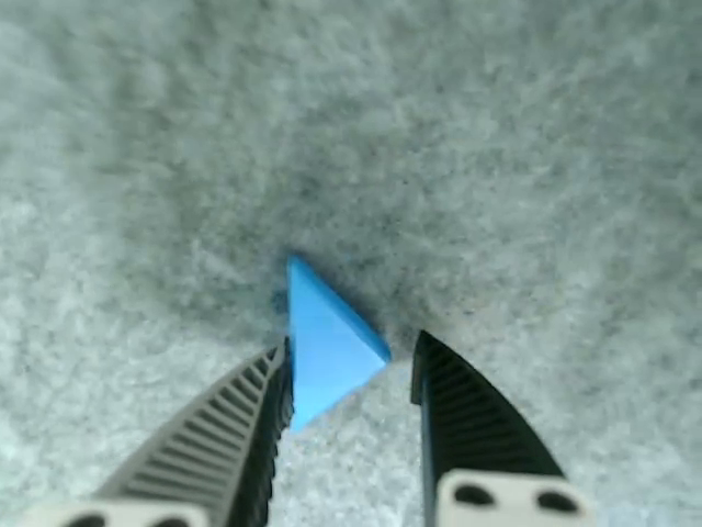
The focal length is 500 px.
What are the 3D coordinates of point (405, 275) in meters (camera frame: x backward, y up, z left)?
(-0.118, -0.004, -0.016)

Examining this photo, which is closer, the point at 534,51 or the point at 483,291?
the point at 534,51

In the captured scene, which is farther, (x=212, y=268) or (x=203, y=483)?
(x=212, y=268)

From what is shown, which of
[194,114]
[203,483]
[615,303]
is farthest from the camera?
[615,303]

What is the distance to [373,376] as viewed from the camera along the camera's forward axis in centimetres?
12.8

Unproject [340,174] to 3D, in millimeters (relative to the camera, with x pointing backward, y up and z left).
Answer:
(-107, 18, 0)

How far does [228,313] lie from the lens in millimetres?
120

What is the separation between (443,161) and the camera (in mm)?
107

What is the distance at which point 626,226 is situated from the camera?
0.381ft

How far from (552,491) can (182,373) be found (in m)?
0.088

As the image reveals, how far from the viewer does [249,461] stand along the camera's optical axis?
0.085 metres

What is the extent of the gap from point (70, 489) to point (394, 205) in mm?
118

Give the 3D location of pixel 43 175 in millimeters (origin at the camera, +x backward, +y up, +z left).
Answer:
(-105, 18, 62)

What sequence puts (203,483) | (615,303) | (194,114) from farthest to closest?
(615,303)
(194,114)
(203,483)

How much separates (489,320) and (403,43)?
0.068 metres

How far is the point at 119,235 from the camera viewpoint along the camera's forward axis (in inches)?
4.35

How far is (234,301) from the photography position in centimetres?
11.9

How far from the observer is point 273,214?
4.35 inches

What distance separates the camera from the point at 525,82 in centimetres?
9.8

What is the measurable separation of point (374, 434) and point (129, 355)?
6.7 centimetres

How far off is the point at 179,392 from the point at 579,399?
0.107 m

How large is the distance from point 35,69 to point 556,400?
14.6cm

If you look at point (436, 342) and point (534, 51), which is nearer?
point (534, 51)
